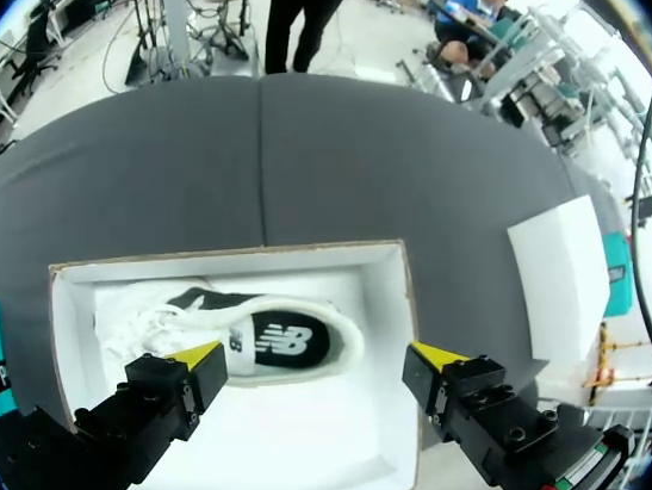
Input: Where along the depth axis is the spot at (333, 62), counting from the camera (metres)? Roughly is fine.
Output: about 1.46 m
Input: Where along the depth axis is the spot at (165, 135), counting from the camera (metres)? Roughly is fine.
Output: about 0.31 m
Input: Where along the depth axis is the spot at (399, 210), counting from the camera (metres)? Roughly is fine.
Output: about 0.37 m
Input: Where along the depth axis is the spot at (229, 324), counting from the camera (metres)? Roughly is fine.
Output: about 0.19 m
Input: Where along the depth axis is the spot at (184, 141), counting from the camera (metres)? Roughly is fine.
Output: about 0.31 m
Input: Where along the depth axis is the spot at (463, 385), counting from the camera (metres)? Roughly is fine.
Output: about 0.06 m
